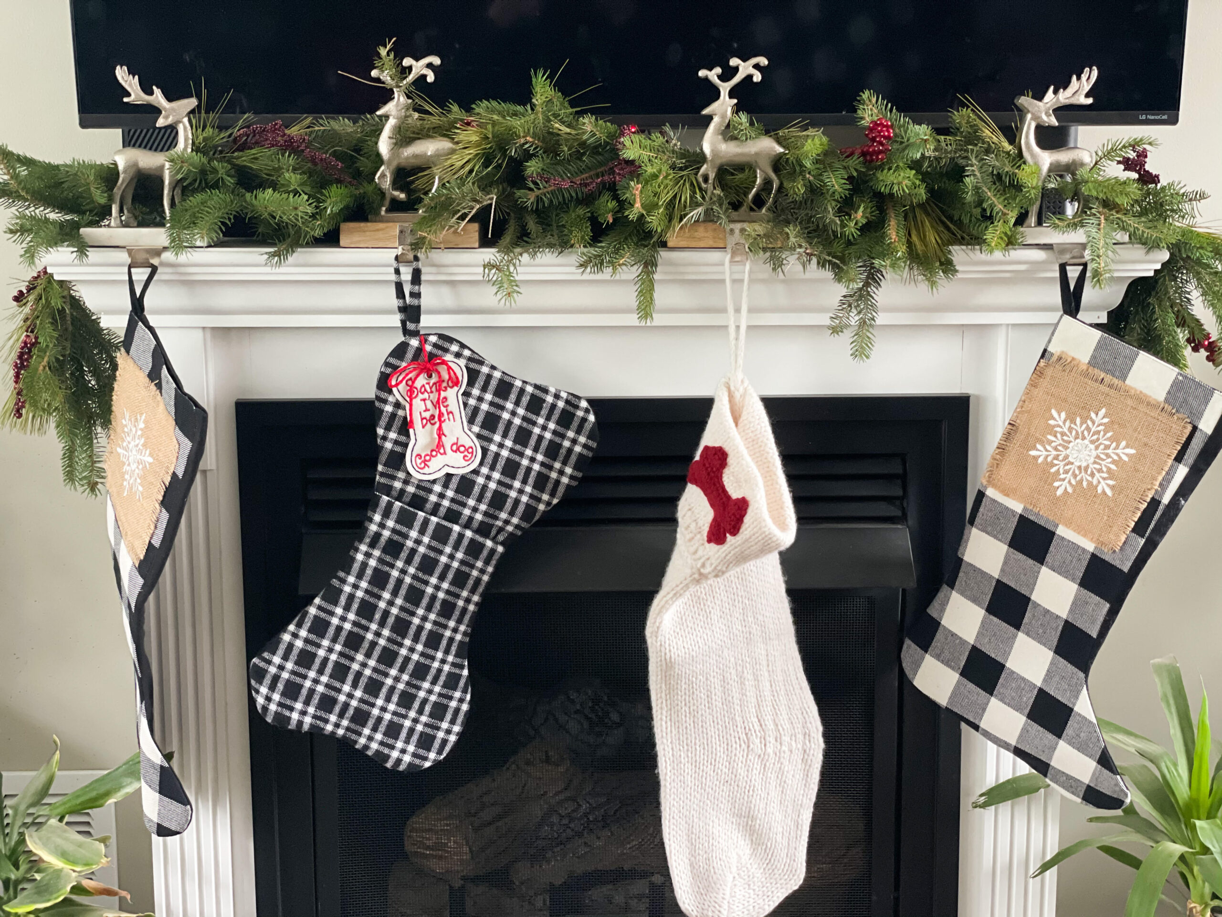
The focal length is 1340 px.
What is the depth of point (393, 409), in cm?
129.7
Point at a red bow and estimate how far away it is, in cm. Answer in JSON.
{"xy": [426, 372], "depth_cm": 128.8}
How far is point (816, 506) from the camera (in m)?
1.40
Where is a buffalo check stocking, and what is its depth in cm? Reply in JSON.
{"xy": [149, 517], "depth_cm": 127.2}
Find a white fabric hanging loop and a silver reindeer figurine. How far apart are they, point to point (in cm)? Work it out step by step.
White fabric hanging loop: at (742, 322), depth ~ 127.3 cm
Silver reindeer figurine: at (148, 156), depth ~ 127.1 cm
Offset in the image plane ~ 58.5 cm
Depth offset = 127.3 - 127.1 = 0.2 cm
Total distance = sqrt(offset in the image plane**2 + depth offset**2) = sqrt(58.5**2 + 0.2**2) = 58.5 cm
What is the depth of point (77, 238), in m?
1.28
